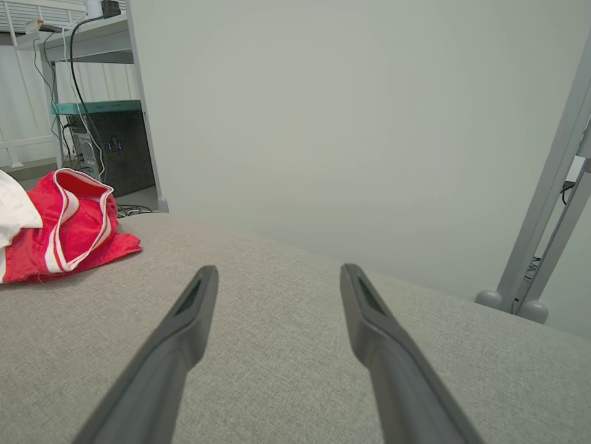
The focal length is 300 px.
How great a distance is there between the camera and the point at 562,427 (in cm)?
18.8

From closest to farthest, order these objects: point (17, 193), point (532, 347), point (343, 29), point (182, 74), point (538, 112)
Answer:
1. point (532, 347)
2. point (17, 193)
3. point (538, 112)
4. point (343, 29)
5. point (182, 74)

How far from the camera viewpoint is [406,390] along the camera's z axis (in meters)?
0.063

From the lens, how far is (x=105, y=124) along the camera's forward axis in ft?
4.784

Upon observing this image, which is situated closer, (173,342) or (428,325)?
(173,342)

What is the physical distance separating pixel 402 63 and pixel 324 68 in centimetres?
14.8

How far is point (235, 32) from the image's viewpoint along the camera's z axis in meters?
0.694

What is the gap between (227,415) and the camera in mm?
182

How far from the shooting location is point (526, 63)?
1.518ft

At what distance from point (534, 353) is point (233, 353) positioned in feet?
0.825

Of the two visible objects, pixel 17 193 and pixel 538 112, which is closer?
pixel 17 193

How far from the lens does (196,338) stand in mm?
77

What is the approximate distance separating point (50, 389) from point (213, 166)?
0.729 meters

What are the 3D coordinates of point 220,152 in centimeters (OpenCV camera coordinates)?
(-20.5, -18.7, 83.1)

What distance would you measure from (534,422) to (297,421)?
153 mm

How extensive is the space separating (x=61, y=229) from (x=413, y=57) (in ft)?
1.904

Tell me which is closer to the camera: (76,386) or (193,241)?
(76,386)

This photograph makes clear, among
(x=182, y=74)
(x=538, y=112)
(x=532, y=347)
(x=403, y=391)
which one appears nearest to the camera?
(x=403, y=391)

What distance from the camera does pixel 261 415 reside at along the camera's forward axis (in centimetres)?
18.4

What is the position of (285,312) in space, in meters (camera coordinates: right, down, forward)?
(-0.010, 0.086, 0.283)

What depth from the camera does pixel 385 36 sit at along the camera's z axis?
54.7 centimetres

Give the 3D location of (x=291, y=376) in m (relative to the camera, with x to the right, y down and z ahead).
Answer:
(-0.003, 0.112, 0.213)

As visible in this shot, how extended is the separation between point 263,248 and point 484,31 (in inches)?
17.93
